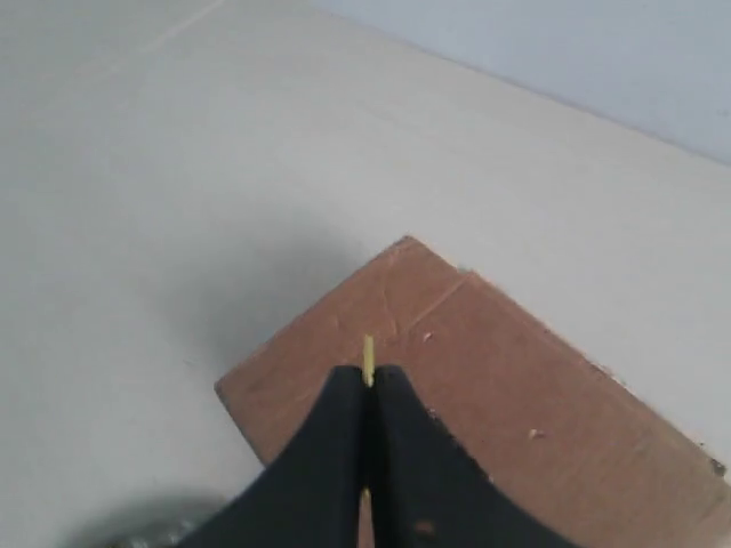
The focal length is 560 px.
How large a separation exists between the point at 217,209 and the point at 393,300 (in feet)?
0.916

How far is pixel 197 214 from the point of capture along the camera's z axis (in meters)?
0.522

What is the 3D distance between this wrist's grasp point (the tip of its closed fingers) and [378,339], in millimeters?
163

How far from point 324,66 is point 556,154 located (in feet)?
0.928

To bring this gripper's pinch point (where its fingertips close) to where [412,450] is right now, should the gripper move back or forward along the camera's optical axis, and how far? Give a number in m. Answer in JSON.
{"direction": "back", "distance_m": 0.037}

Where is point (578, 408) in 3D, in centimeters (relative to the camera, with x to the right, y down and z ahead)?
(9.2, 6.7, 24.2)

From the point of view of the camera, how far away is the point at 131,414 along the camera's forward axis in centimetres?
41.0

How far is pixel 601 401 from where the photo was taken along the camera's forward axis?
242mm

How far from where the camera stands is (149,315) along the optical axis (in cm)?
46.2

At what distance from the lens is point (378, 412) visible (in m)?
0.095

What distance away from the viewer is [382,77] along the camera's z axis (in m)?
0.590

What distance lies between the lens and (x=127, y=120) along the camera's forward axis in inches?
25.14

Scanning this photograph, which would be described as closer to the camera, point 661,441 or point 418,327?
point 661,441

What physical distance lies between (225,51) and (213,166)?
0.204 metres

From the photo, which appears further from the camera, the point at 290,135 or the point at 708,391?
the point at 290,135

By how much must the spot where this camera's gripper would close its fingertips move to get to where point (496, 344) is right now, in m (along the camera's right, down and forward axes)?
(0.064, 0.012, 0.149)

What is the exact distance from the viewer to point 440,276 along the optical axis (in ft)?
0.981

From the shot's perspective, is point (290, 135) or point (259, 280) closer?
point (259, 280)

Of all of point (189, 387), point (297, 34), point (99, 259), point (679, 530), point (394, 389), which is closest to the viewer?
point (394, 389)

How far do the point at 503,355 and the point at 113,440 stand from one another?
29.1 cm

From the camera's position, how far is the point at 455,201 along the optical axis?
465mm

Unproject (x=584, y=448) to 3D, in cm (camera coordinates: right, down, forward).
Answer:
(9.0, 8.0, 23.3)

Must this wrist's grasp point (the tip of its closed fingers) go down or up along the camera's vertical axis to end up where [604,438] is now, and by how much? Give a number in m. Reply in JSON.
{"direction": "down", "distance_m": 0.045}

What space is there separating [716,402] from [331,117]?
0.403 metres

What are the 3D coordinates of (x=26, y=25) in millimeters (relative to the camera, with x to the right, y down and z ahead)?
(-501, -337, 843)

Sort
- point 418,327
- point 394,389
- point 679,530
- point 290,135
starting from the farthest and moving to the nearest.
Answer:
1. point 290,135
2. point 418,327
3. point 679,530
4. point 394,389

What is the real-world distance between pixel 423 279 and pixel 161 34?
61.0 cm
